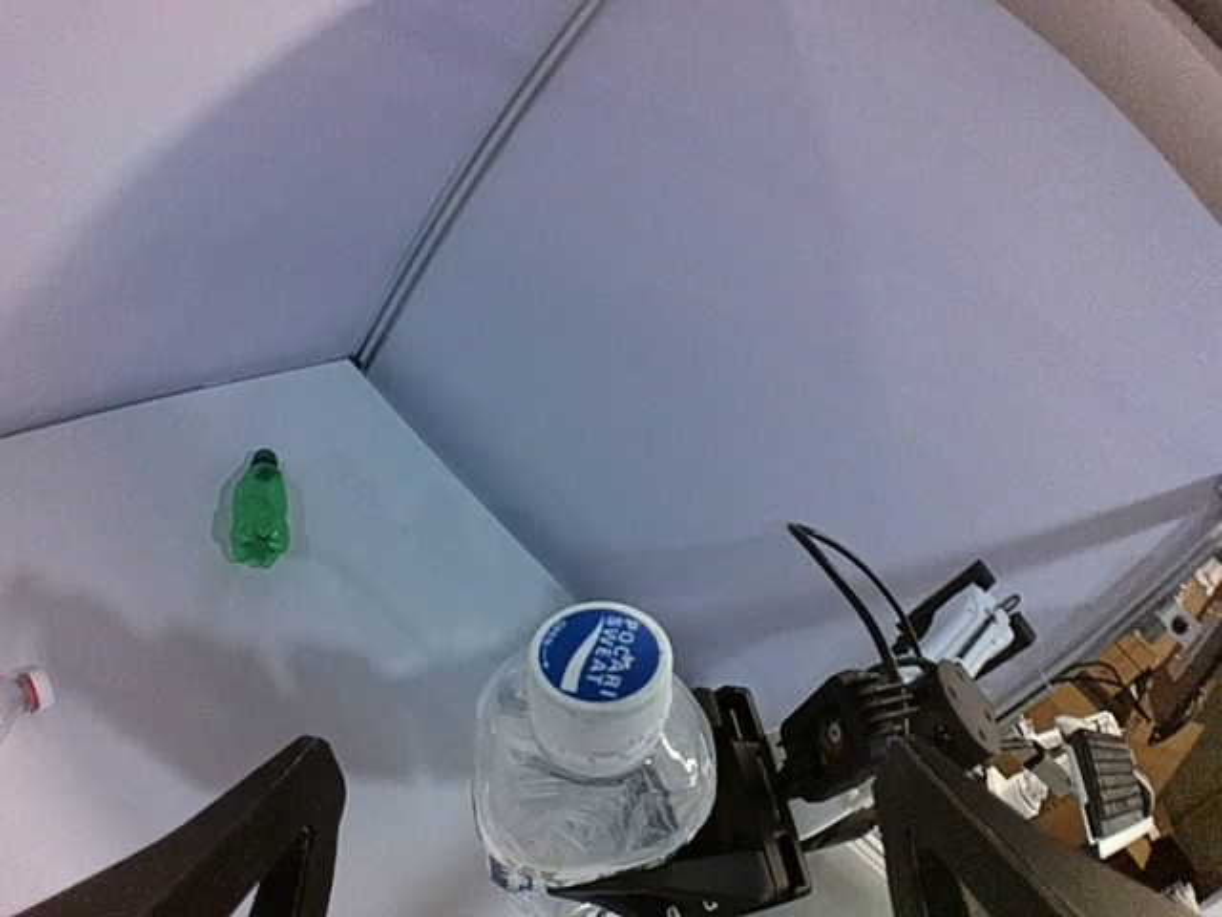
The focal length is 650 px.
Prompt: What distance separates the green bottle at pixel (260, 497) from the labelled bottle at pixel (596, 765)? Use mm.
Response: 588 millimetres

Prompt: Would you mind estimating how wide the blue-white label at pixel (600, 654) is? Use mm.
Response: 25 millimetres

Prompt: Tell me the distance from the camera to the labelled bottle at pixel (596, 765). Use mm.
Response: 135 millimetres

